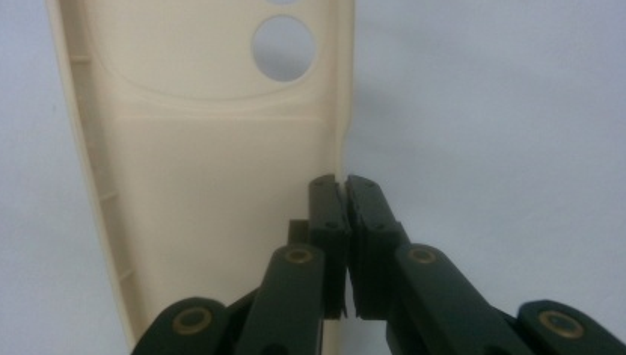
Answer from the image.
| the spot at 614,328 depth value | 13.4 cm |
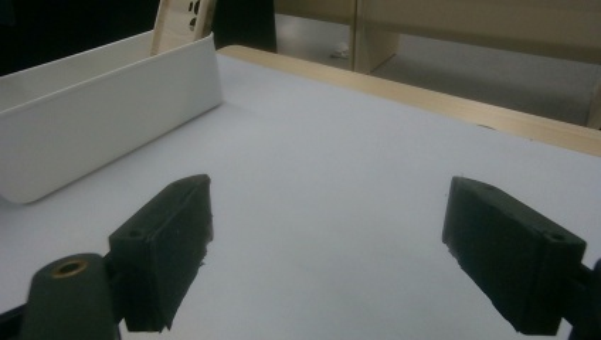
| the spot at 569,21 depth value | 118.6 cm |
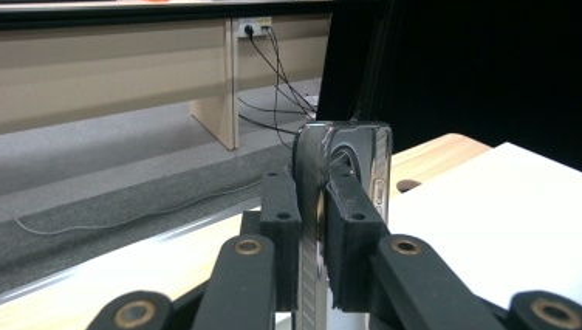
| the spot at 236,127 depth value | 179.4 cm |
